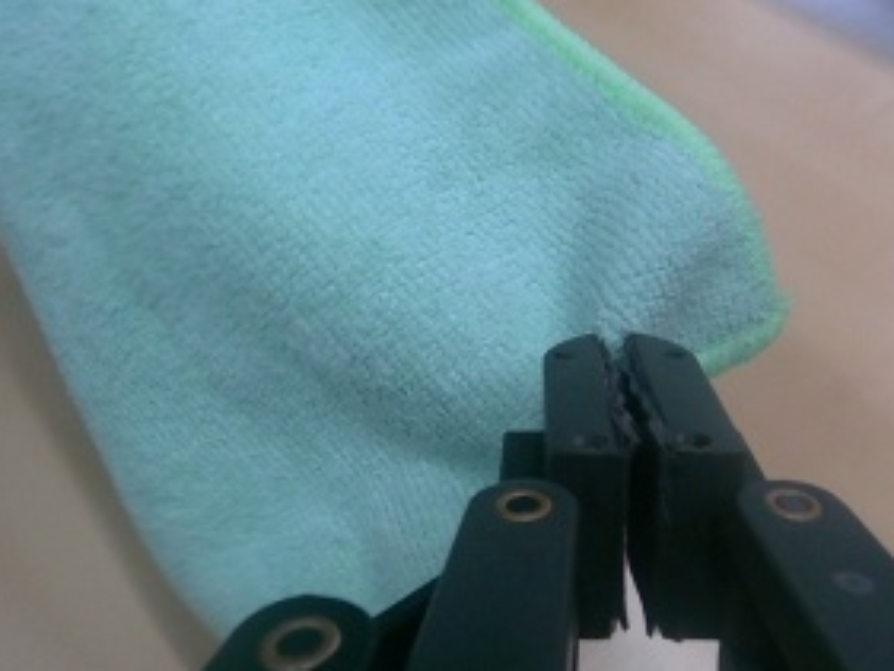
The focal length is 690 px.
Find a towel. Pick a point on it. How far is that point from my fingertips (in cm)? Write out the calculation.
Where the fingertips would meet: pixel (607, 392), depth ≈ 11.2 cm
Towel: pixel (335, 186), depth ≈ 16.1 cm
Ahead = object depth − fingertip depth = 16.1 − 11.2 = 4.9 cm
Right of the fingertips ≈ -5.9 cm
Down from the fingertips ≈ -4.5 cm
Total distance = √(ahead² + right² + down²) = √(4.9² + (-5.9)² + (-4.5)²) = 8.9 cm
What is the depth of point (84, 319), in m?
0.174
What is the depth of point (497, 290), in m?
0.148
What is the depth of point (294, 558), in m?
0.174
